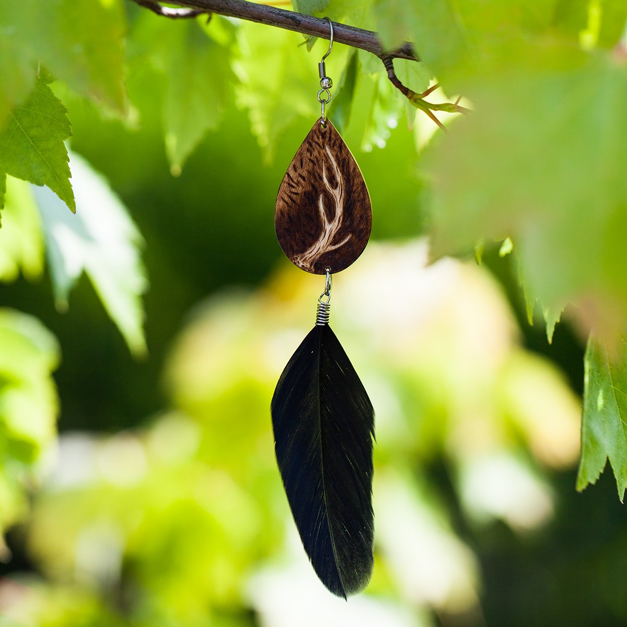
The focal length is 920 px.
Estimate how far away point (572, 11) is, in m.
0.17
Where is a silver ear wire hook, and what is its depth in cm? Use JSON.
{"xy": [324, 78], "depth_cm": 22.6}
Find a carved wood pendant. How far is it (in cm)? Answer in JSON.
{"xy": [323, 205], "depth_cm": 22.4}
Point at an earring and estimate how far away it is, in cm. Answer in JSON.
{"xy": [323, 364], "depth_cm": 22.2}
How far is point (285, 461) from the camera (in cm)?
21.5
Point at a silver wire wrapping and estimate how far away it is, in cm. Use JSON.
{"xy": [323, 304], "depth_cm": 22.7}
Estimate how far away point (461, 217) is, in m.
0.16
